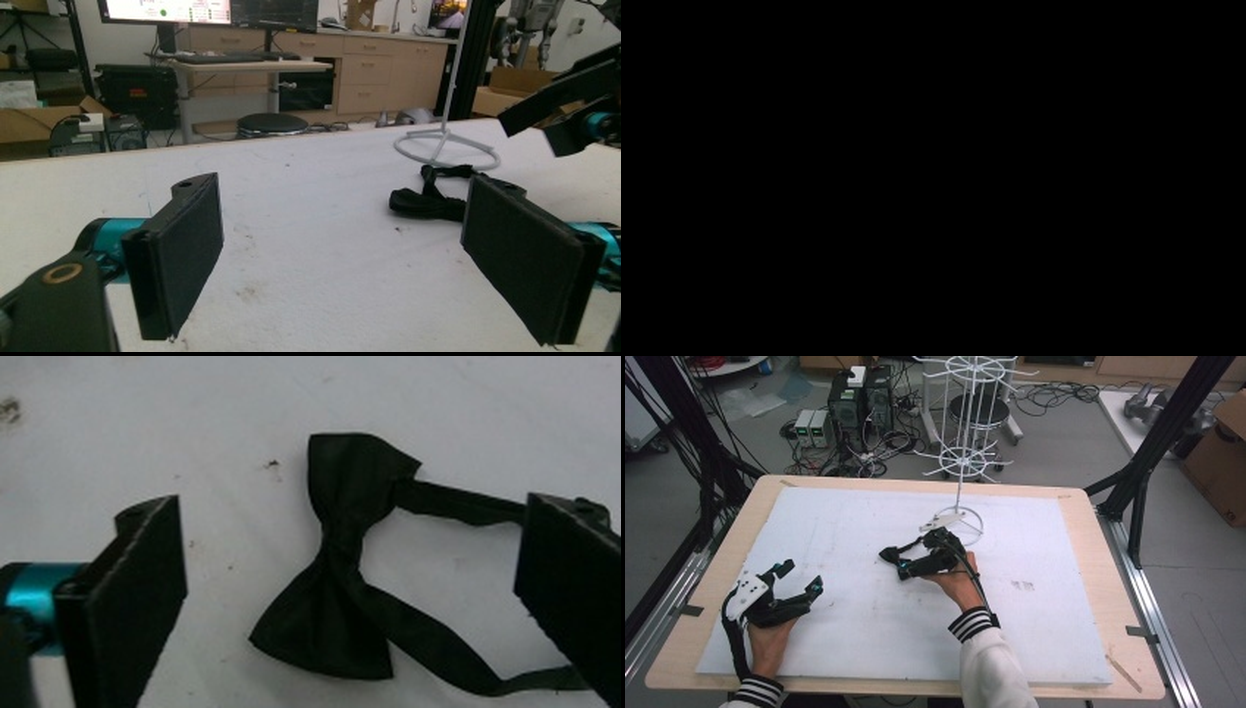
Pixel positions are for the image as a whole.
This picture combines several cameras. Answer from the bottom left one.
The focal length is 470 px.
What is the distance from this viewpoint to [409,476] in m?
0.188

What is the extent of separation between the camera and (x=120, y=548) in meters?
0.081

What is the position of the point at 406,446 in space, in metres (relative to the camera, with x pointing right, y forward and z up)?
(0.043, 0.209, 0.038)

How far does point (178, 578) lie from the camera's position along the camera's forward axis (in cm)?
10.8

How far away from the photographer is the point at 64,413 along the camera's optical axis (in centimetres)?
24.3

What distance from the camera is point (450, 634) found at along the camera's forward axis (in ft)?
0.505

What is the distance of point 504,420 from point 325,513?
96 mm

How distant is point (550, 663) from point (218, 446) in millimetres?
160

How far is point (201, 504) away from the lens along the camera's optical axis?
0.204 metres

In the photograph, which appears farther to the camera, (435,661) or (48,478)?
(48,478)

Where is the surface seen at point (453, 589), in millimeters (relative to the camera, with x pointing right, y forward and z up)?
(51, 173, -21)

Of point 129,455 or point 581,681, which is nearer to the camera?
point 581,681

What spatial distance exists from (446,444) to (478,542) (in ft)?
0.163

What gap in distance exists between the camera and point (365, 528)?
0.590 feet

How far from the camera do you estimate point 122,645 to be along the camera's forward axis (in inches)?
3.02

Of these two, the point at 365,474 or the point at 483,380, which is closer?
the point at 365,474

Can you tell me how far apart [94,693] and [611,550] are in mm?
84
